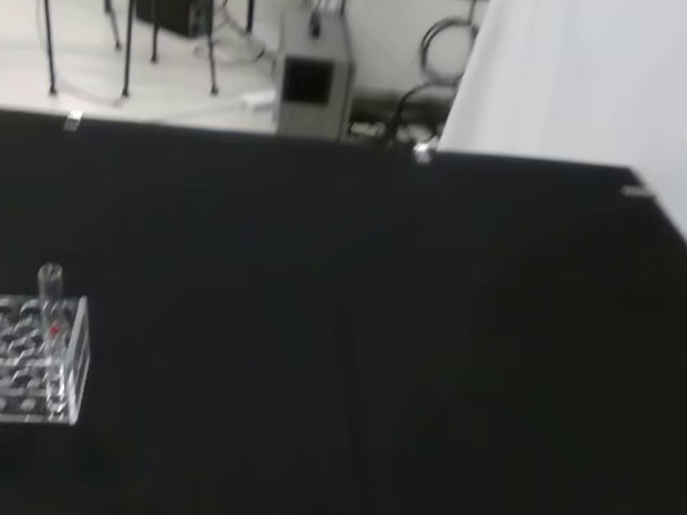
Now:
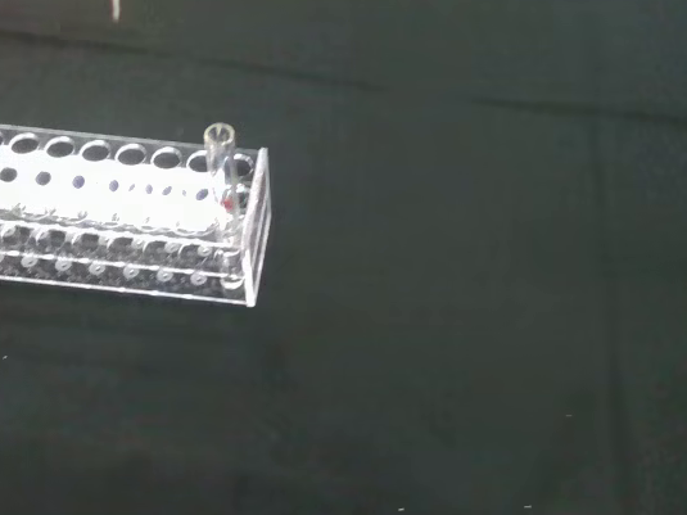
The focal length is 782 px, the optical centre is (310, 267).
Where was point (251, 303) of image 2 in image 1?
[72, 421]
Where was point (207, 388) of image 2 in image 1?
[35, 487]
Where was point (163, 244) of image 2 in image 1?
out of view
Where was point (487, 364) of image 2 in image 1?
[263, 452]
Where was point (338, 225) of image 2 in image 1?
[146, 363]
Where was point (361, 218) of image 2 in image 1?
[164, 358]
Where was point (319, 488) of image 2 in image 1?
out of view
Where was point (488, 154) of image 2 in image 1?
[261, 311]
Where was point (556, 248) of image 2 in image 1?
[313, 371]
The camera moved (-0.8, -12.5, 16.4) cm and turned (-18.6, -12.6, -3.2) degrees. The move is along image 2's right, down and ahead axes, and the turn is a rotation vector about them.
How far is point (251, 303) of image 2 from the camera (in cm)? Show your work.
Match in image 1: (72, 421)
Lens distortion: small
Without the rotation = (72, 421) rotated by (18.6, 12.6, 3.2) degrees = (252, 155)
Parallax in y = 155 - 303 = -148 px
Pixels from centre = 155 - 267 = -112 px
Depth = (focal length * move down - pixels from centre * move ahead) / parallax = (782 * (-12.5) - (-112) * 16.4) / (-148) = (-9775 - (-1836.8)) / (-148) = -7938.2 / (-148) = 53.6 cm
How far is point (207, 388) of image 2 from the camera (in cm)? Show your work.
Match in image 1: (35, 487)
Lens distortion: small
Without the rotation = (35, 487) rotated by (18.6, 12.6, 3.2) degrees = (220, 213)
Parallax in y = 213 - 388 = -175 px
Pixels from centre = 213 - 267 = -54 px
Depth = (focal length * move down - pixels from centre * move ahead) / parallax = (782 * (-12.5) - (-54) * 16.4) / (-175) = (-9775 - (-885.6)) / (-175) = -8889.4 / (-175) = 50.8 cm
